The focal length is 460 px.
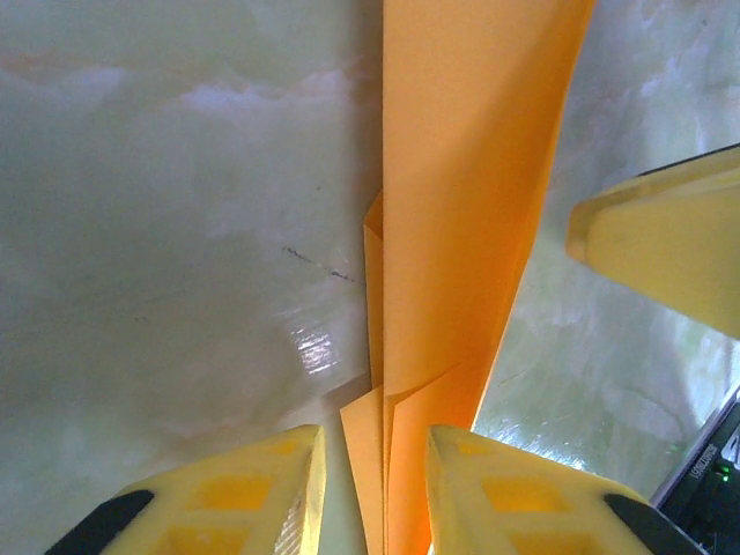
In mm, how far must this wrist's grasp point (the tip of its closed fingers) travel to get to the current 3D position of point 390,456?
32

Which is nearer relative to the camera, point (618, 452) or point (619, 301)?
point (619, 301)

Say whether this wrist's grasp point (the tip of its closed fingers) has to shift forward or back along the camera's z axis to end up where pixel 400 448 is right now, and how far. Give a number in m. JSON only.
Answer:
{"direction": "forward", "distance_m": 0.028}

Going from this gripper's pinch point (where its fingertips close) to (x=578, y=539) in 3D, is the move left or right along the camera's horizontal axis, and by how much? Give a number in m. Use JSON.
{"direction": "right", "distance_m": 0.026}

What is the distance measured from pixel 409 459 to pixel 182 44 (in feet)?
0.36

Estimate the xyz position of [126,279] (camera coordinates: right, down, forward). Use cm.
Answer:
(-4.1, 0.0, 7.5)

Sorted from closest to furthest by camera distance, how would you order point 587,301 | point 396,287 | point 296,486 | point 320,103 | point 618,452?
point 296,486, point 320,103, point 396,287, point 587,301, point 618,452

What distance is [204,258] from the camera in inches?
3.26

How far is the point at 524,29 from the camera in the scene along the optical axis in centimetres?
12.5

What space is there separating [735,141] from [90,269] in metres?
0.34

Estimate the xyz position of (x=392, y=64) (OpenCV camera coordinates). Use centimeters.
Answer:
(0.5, -4.7, 10.0)

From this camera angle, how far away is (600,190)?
0.566 ft

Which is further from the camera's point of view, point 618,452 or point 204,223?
point 618,452

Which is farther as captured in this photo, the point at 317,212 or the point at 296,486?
the point at 317,212

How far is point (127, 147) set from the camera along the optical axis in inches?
2.83

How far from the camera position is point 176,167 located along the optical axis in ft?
0.25

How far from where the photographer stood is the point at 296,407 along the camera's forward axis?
0.333 ft

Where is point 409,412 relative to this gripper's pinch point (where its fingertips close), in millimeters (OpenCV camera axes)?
(10, 7, 28)

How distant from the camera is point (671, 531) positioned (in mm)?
56

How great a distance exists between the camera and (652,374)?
9.70 inches

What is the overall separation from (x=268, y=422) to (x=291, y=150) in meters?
0.06

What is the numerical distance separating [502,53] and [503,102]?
12 millimetres

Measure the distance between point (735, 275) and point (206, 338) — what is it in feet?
0.34

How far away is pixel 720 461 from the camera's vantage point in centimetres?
34.5

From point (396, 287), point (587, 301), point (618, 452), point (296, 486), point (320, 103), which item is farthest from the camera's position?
point (618, 452)

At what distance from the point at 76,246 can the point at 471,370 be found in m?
0.11

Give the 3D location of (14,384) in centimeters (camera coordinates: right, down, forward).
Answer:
(-5.4, 1.6, 6.8)
